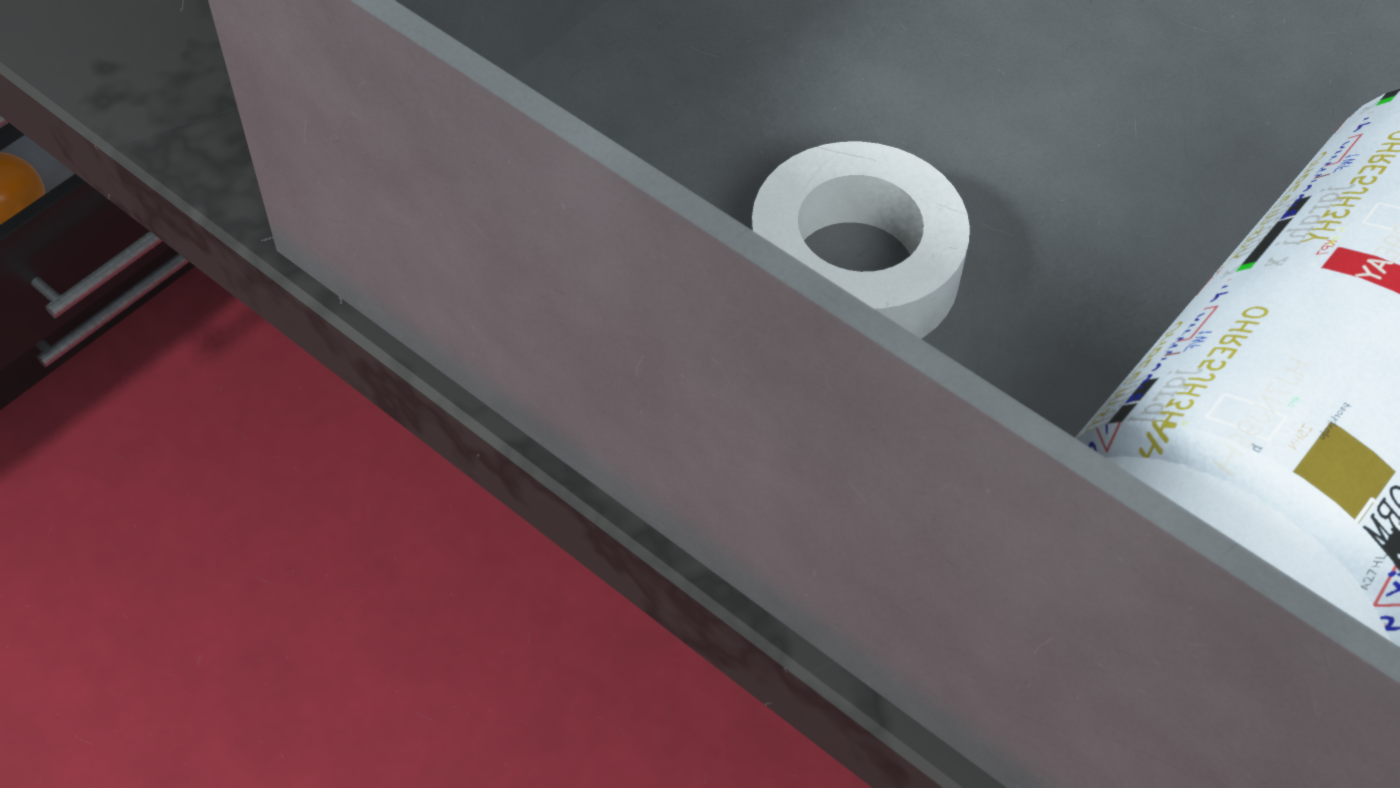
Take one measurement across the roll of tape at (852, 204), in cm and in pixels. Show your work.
Physical size ≈ 5.5 cm
Edges: (785, 161), (960, 274)
Apparent size = √((960 - 785)² + (274 - 161)²) = 208 px
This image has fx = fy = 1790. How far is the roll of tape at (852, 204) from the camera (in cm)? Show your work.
Depth = focal length · physical size / apparent size = 1790 · 5.5 / 208 = 47.3 cm
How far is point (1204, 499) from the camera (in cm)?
33.7
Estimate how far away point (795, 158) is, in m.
0.47
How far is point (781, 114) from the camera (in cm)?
50.1
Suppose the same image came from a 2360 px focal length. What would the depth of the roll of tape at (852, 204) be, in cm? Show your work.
Depth = focal length · physical size / apparent size = 2360 · 5.5 / 208 = 62.4 cm
